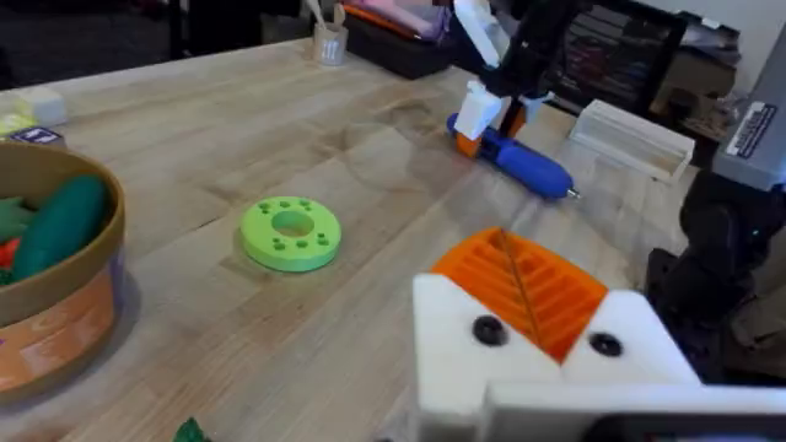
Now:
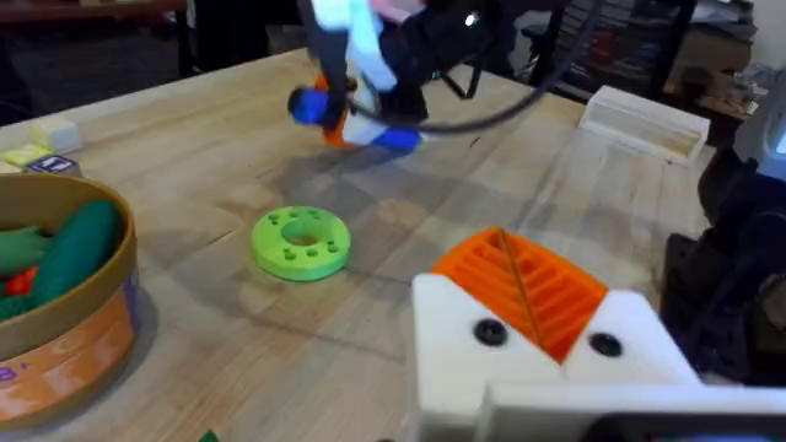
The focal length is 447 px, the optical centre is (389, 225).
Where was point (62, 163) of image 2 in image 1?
[46, 136]
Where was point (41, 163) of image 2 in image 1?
[24, 135]
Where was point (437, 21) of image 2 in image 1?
moved
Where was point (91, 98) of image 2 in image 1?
[75, 74]
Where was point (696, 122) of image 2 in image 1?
[682, 141]
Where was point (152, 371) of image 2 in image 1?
[133, 354]
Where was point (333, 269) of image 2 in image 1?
[322, 262]
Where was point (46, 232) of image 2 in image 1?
[28, 205]
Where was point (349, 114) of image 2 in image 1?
moved
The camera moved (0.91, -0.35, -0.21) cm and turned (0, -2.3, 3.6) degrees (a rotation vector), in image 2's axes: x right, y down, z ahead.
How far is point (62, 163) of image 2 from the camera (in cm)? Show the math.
Match in image 1: (46, 136)
Lens distortion: small
Corrected for the turn = (46, 136) rotated by (0, 2.3, -3.6) degrees = (69, 159)
Shift in x = 69 − 62 = 7 px, too small to triangulate
Depth ≈ 42.4 cm
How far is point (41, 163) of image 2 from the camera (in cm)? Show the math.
Match in image 1: (24, 135)
Lens distortion: small
Corrected for the turn = (24, 135) rotated by (0, 2.3, -3.6) degrees = (48, 160)
Shift in x = 48 − 41 = 7 px, too small to triangulate
Depth ≈ 42.1 cm
